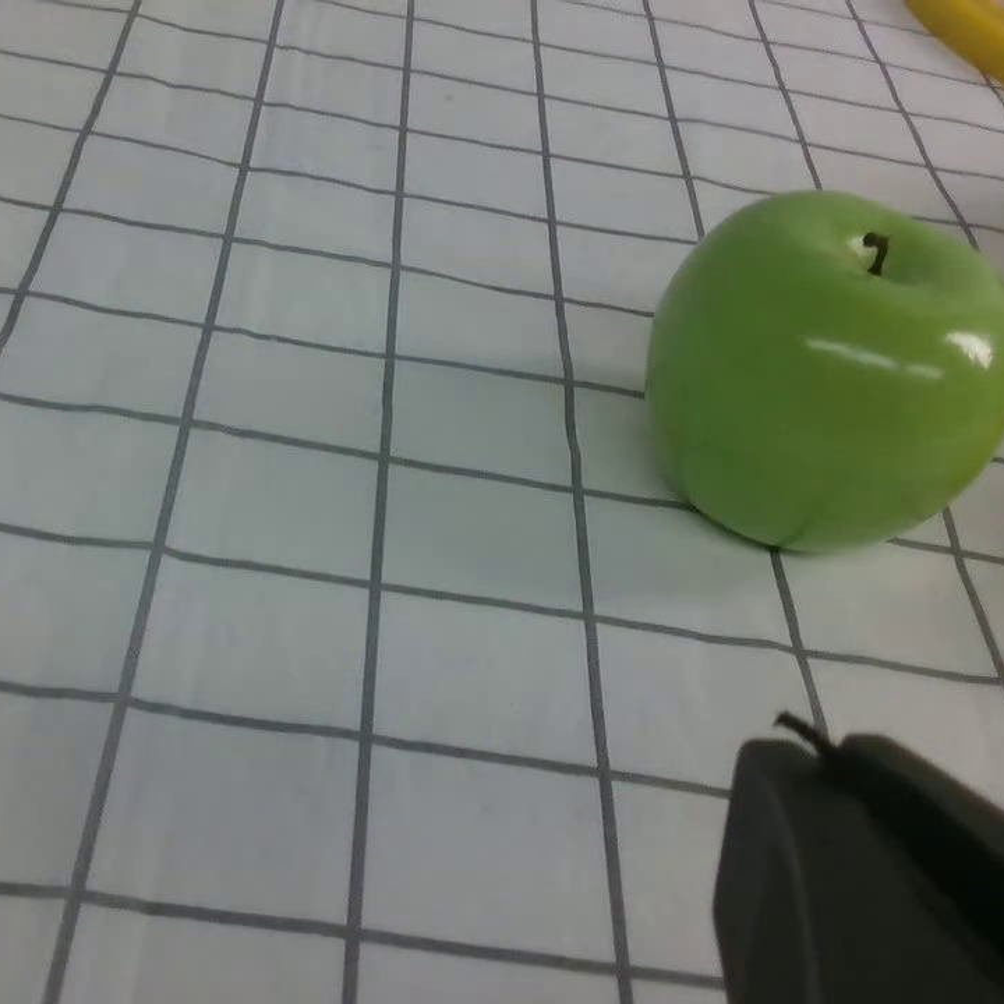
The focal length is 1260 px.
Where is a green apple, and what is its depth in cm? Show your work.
Pixel: (831, 388)
Edge pixels: (660, 305), (995, 448)
Span in the image = √((995 - 660)² + (448 - 305)²) = 364 px
Real span ≈ 7.7 cm
Depth = focal length × real span / span in the image = 1260 × 7.7 / 364 = 26.7 cm
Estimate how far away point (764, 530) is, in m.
0.292
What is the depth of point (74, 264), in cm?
33.8
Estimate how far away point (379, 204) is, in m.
0.383
